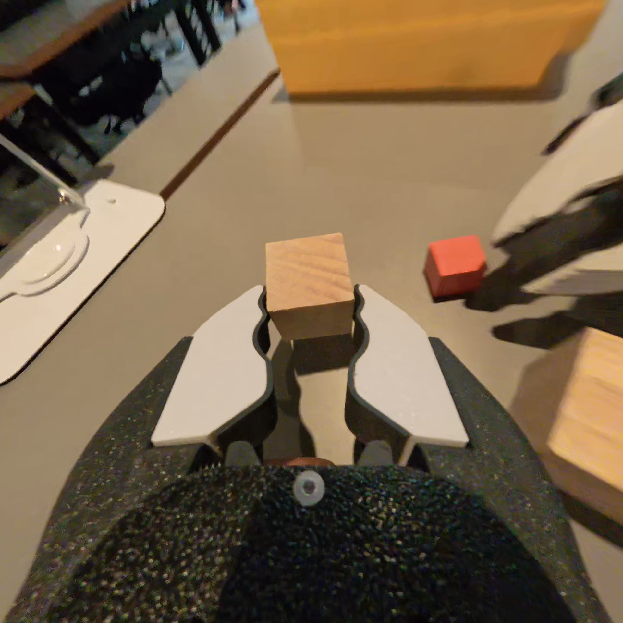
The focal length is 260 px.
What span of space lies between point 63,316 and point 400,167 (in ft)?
1.076

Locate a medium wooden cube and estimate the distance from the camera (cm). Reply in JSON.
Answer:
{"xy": [308, 290], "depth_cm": 11.6}

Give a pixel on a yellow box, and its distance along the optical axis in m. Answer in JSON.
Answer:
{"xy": [421, 43], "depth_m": 0.239}

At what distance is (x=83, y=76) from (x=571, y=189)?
68.67 inches

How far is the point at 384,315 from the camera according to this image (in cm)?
10.5

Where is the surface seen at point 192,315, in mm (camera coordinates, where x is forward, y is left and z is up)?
(208, 95, -3)

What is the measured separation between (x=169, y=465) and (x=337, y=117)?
342 mm

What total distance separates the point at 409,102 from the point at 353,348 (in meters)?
0.270

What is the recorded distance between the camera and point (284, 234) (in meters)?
0.226

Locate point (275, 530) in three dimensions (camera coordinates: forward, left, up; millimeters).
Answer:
(45, 6, -37)

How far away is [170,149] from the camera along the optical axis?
13.22 inches

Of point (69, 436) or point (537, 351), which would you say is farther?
point (69, 436)

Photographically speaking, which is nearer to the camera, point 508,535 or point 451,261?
point 508,535

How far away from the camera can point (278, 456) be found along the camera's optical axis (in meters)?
0.148

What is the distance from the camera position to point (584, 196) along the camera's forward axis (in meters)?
0.105

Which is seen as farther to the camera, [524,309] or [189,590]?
[524,309]

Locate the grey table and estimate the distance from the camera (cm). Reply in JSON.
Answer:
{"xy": [371, 175], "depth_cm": 23.5}

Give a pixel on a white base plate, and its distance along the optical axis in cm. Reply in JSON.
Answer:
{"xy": [77, 262], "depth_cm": 26.0}

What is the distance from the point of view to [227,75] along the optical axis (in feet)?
1.314

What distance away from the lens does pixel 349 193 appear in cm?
23.0

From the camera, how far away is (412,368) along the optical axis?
0.270ft
